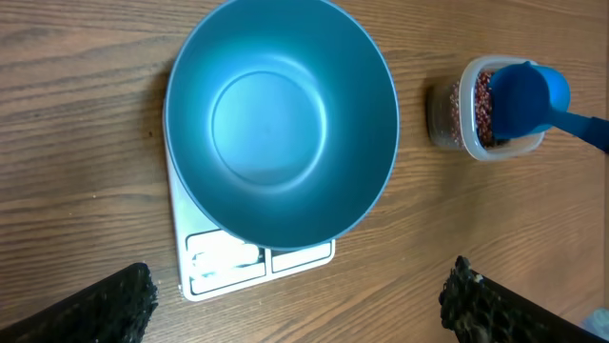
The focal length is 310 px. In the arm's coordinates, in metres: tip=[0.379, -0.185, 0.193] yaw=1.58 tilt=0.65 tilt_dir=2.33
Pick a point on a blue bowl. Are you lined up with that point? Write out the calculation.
Blue bowl: pixel (282, 110)
Spot straight below the gripper: (222, 223)
Offset right in the picture ~ 0.066 m
Offset up in the picture ~ 0.079 m
Picture right, in the arm's axes = (cos(yaw), sin(yaw)) = (cos(1.58), sin(1.58)) = (-0.009, 1.000)
Picture up, in the arm's axes = (-sin(yaw), cos(yaw)) = (-1.000, -0.009)
Move = offset right * picture right + offset up * picture up = 0.066 * (-0.009, 1.000) + 0.079 * (-1.000, -0.009) = (-0.080, 0.065) m
New position = tip + move = (0.379, -0.185) + (-0.080, 0.065) = (0.299, -0.120) m
Length of the move = sqrt((-0.080)**2 + 0.065**2) = 0.103 m
Lined up (within 0.02 m)? 0.103 >= 0.02, so no
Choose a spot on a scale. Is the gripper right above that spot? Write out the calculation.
Scale: pixel (225, 265)
Spot straight below the gripper: (222, 223)
Offset right in the picture ~ 0.024 m
Offset up in the picture ~ -0.054 m
Picture right, in the arm's axes = (cos(yaw), sin(yaw)) = (cos(1.58), sin(1.58)) = (-0.009, 1.000)
Picture up, in the arm's axes = (-sin(yaw), cos(yaw)) = (-1.000, -0.009)
Move = offset right * picture right + offset up * picture up = 0.024 * (-0.009, 1.000) + (-0.054) * (-1.000, -0.009) = (0.054, 0.024) m
New position = tip + move = (0.379, -0.185) + (0.054, 0.024) = (0.433, -0.161) m
Length of the move = sqrt(0.054**2 + 0.024**2) = 0.059 m
Lined up (within 0.02 m)? 0.059 >= 0.02, so no
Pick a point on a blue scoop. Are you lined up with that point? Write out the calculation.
Blue scoop: pixel (529, 87)
Spot straight below the gripper: (222, 223)
Offset right in the picture ~ 0.341 m
Offset up in the picture ~ 0.122 m
Picture right, in the arm's axes = (cos(yaw), sin(yaw)) = (cos(1.58), sin(1.58)) = (-0.009, 1.000)
Picture up, in the arm's axes = (-sin(yaw), cos(yaw)) = (-1.000, -0.009)
Move = offset right * picture right + offset up * picture up = 0.341 * (-0.009, 1.000) + 0.122 * (-1.000, -0.009) = (-0.125, 0.340) m
New position = tip + move = (0.379, -0.185) + (-0.125, 0.340) = (0.254, 0.155) m
Length of the move = sqrt((-0.125)**2 + 0.340**2) = 0.362 m
Lined up (within 0.02 m)? 0.362 >= 0.02, so no
